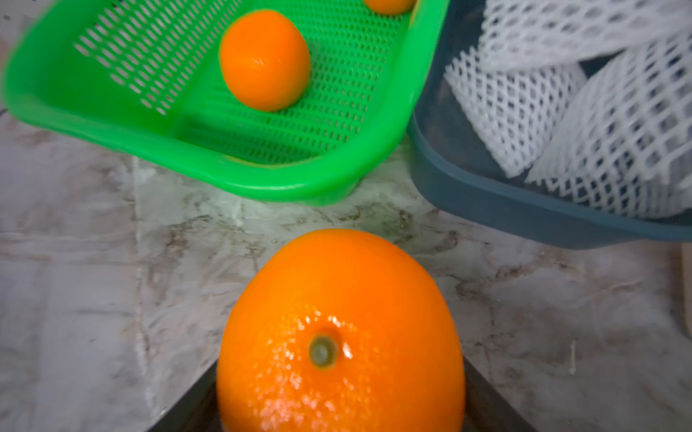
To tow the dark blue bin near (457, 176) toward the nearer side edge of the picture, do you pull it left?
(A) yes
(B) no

(B) no

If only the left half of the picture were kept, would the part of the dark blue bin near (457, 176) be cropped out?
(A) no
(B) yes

(B) yes

